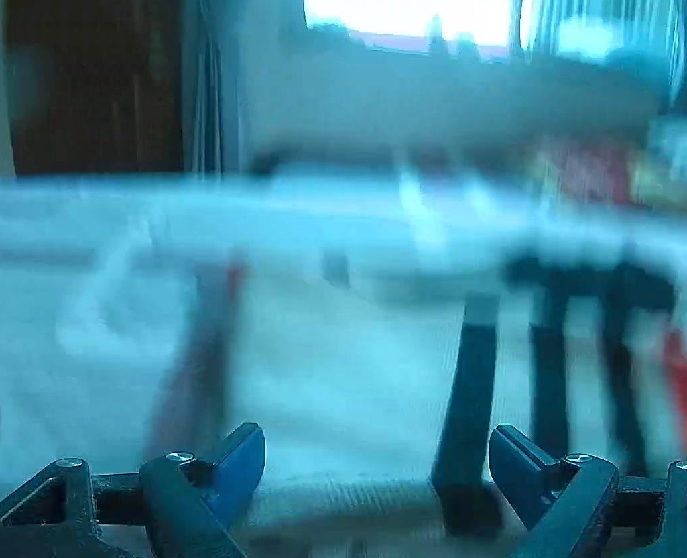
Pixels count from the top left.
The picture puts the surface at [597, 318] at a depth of 0.3 m.
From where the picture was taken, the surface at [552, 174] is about 1.3 m away.
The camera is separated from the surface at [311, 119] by 1.8 m.
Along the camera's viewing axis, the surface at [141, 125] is 1.7 m out.
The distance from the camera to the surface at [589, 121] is 1.8 m.
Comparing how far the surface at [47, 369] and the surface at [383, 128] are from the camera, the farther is the surface at [383, 128].
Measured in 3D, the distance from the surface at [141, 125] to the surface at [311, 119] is 0.7 m.
